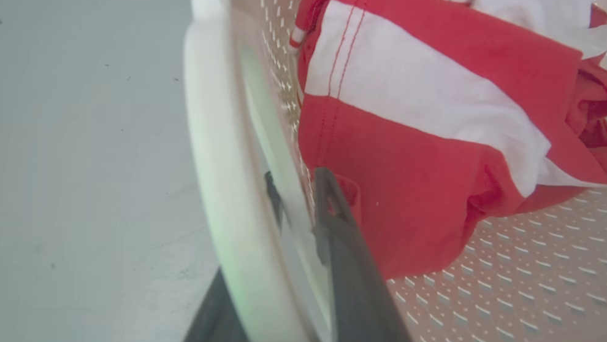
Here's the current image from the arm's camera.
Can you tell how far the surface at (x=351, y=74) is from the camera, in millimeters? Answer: Its depth is about 136 mm.
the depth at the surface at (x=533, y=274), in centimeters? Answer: About 17 cm.
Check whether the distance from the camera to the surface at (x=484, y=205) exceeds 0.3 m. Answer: no
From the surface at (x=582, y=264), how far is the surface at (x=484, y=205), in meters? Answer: 0.06 m or so.
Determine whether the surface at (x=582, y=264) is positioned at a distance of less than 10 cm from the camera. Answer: no
